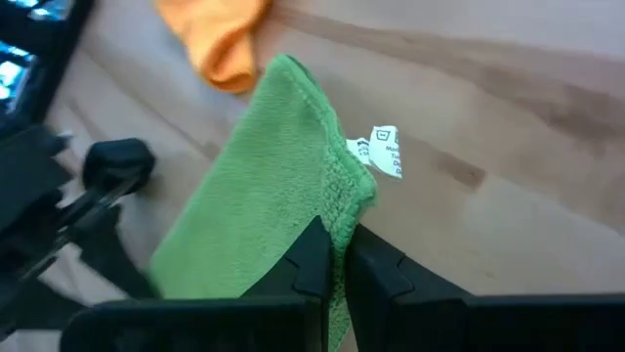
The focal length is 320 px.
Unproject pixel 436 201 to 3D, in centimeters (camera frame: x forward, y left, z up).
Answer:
(14.1, -5.6, -1.1)

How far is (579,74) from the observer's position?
12.1cm

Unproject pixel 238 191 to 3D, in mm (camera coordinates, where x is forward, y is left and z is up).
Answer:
(198, 45, -9)

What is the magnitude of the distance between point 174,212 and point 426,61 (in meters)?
0.203

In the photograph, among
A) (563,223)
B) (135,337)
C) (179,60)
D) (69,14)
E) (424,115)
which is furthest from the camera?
(69,14)

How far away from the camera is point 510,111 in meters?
0.132

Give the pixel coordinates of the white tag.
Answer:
[383, 151]

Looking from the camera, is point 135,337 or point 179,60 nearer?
point 135,337

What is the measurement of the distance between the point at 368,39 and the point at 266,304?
0.564 feet

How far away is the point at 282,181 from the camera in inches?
6.95

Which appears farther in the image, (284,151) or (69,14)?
(69,14)

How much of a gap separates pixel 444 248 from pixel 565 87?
7.9 cm

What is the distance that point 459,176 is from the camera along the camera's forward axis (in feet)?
0.453

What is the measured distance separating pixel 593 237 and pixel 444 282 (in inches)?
3.37

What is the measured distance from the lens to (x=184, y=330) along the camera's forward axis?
3.5 centimetres

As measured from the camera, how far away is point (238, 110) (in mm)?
225

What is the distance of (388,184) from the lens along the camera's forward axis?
15.5 cm

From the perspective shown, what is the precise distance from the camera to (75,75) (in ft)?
1.395
